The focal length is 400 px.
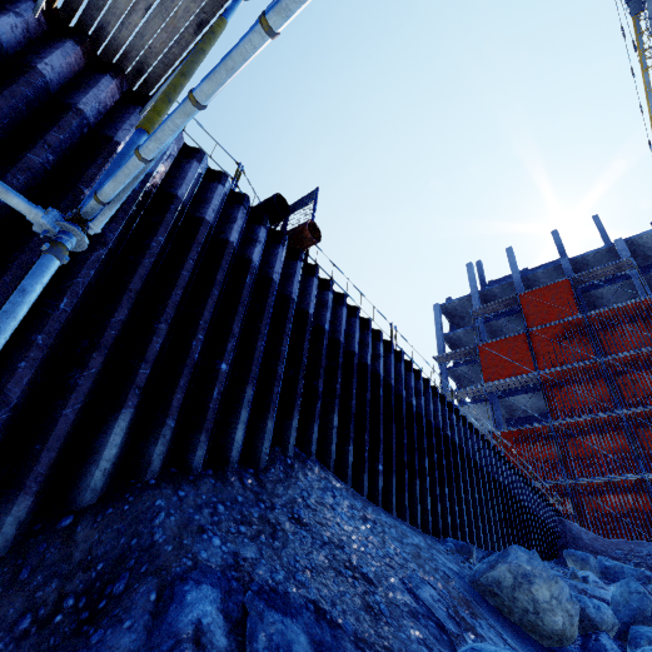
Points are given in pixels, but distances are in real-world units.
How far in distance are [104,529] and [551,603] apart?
5.02m

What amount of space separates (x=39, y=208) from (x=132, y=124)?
4.38 metres

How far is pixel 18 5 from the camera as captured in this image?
174 inches

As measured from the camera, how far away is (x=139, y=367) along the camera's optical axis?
4246 millimetres

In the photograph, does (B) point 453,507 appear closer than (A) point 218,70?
No

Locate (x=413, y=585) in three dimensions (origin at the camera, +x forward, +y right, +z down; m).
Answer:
(4.44, 0.94, 2.84)

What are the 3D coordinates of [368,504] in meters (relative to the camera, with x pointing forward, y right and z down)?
(6.29, 0.64, 2.80)

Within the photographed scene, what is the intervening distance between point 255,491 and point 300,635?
184cm

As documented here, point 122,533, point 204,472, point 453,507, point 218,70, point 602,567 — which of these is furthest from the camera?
point 602,567

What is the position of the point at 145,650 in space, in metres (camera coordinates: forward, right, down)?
(2.38, -1.12, 2.00)

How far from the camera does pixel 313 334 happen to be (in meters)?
7.47

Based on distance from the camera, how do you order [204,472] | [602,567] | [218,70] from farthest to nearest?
[602,567], [204,472], [218,70]

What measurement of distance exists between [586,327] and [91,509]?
34.9 m

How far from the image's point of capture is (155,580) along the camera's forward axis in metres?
2.87

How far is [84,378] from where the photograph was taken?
12.2ft

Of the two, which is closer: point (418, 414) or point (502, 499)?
point (418, 414)

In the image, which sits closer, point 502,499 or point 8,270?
point 8,270

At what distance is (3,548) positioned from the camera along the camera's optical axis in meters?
2.86

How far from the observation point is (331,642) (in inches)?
118

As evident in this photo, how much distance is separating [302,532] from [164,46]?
6.27 metres

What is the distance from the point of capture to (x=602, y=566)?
14.3m

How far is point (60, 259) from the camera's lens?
172cm

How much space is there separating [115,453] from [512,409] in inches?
1455
